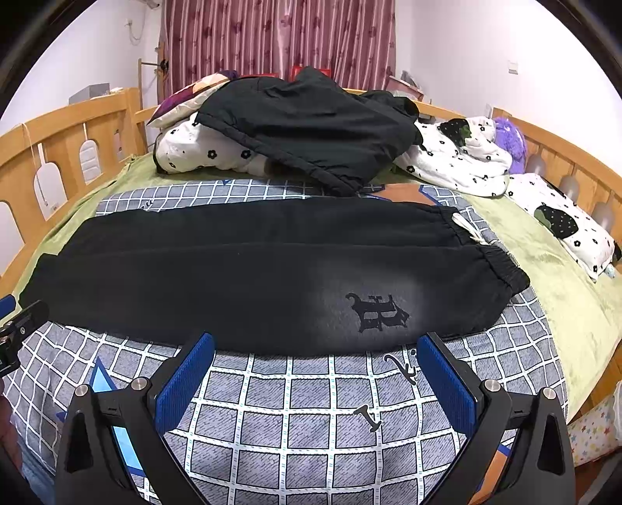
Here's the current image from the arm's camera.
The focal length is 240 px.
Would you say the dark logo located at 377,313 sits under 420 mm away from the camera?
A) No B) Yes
B)
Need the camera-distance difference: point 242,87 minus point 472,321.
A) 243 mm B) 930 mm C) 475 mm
A)
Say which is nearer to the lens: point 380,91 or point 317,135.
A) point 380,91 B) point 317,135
B)
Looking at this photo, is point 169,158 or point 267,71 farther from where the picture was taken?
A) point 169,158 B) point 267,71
B)
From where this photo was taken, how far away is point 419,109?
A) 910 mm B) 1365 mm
A)
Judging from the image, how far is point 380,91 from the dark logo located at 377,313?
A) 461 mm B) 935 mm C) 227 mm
B)
